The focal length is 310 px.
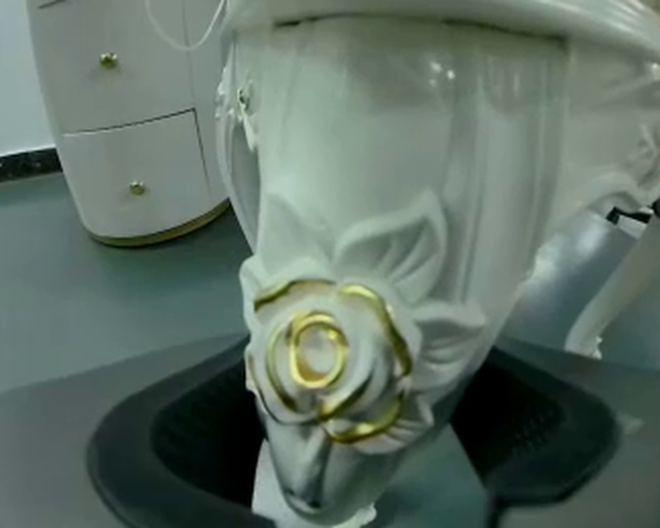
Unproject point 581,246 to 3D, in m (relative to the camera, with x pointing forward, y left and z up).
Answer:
(0.634, -0.628, 0.011)

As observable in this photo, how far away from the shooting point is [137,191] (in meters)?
0.524

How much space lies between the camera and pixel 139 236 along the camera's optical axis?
0.586 m

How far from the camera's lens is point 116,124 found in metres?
0.436

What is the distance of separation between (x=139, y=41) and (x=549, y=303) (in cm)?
86.1

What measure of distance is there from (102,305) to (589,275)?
98.6 cm

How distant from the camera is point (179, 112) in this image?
1.592ft

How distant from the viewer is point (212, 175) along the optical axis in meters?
0.605

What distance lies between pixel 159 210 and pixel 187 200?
5.9 centimetres

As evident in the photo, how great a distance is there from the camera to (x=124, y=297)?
53.4 cm

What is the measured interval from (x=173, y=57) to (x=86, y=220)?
0.394m

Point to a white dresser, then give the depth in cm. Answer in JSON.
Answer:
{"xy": [116, 49], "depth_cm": 35.8}

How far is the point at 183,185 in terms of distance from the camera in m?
0.565

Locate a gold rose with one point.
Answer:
[334,354]

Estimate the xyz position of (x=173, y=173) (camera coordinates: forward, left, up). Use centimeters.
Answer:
(53.9, 30.0, 15.9)

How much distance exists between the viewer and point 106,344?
472mm
